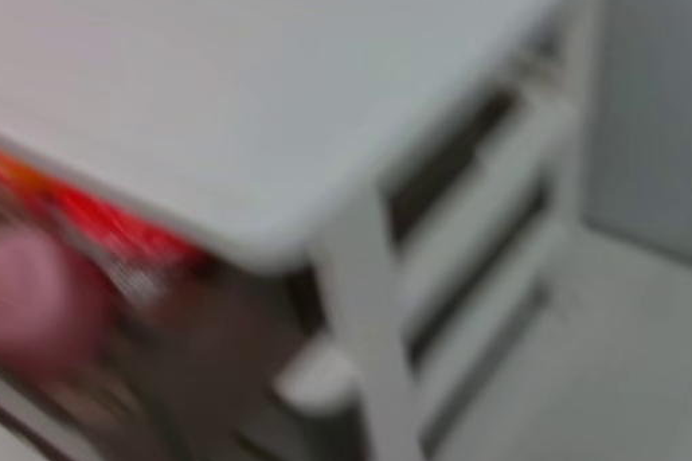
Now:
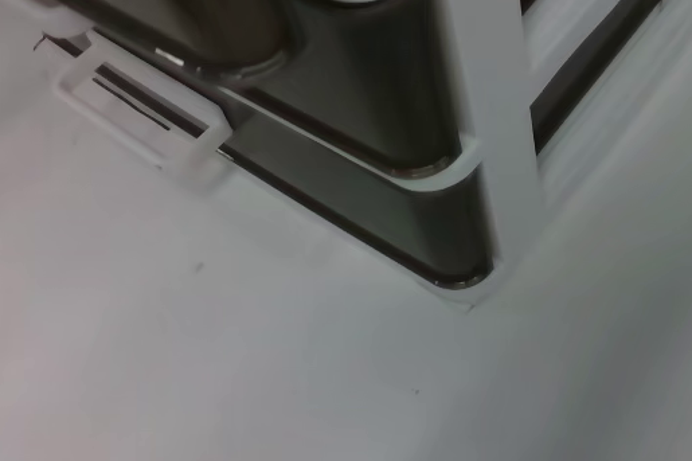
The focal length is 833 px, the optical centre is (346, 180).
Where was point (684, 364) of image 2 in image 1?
out of view
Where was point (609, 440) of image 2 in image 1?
out of view
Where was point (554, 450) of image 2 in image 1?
out of view
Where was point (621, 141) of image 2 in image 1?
[489, 444]
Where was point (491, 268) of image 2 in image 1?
out of view
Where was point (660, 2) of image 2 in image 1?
[511, 336]
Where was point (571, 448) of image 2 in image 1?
out of view
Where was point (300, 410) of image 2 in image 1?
out of view
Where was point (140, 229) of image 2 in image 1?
out of view
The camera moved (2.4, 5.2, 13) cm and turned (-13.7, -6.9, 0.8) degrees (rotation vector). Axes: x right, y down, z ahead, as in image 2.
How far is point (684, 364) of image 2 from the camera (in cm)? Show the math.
Same point in image 1: out of view, so can't triangulate
Depth: about 32.5 cm
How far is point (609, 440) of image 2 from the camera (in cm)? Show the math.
Same point in image 1: out of view, so can't triangulate
Depth: about 31.8 cm
